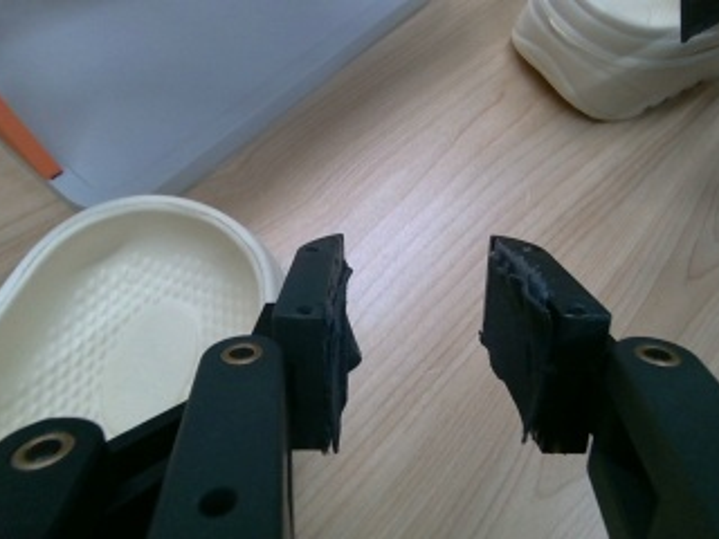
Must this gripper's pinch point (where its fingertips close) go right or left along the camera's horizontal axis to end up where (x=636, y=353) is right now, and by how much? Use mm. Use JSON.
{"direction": "right", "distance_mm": 29}

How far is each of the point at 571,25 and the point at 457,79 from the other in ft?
0.193

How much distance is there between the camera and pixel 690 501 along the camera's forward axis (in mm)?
49

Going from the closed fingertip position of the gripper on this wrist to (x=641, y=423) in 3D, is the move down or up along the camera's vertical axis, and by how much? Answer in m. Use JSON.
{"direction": "down", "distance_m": 0.018}

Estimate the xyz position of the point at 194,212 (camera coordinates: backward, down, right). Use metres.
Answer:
(-0.147, -0.017, -0.050)

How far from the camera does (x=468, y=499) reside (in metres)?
0.170

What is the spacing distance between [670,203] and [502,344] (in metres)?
0.198

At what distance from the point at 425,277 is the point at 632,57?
144mm

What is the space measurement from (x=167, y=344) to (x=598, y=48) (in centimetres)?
22.7

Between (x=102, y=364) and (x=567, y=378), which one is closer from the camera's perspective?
(x=567, y=378)

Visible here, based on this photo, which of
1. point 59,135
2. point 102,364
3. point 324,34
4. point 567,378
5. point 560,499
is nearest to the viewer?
point 567,378

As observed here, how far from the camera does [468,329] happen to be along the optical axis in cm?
19.8

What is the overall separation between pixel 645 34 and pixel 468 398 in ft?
0.597

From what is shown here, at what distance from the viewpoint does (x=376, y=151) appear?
0.756 feet

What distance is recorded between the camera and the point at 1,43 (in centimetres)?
21.9

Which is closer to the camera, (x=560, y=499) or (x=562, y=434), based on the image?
(x=562, y=434)

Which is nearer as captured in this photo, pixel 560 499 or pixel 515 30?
pixel 560 499

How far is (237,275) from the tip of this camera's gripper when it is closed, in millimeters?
65

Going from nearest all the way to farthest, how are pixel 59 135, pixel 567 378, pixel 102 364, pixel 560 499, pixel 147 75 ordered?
pixel 567 378 → pixel 102 364 → pixel 560 499 → pixel 59 135 → pixel 147 75

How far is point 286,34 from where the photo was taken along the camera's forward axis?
246 millimetres

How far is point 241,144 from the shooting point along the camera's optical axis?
0.222 m

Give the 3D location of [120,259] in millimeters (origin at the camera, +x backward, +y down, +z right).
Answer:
(-151, -3, -74)

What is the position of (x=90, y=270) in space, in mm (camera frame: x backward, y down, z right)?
(-147, 0, -81)

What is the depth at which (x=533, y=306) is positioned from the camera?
8.3 centimetres

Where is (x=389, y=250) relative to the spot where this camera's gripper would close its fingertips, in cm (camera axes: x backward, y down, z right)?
(-9.7, -1.0, 0.1)

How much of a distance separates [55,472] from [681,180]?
28.7 centimetres

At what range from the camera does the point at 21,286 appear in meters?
0.130
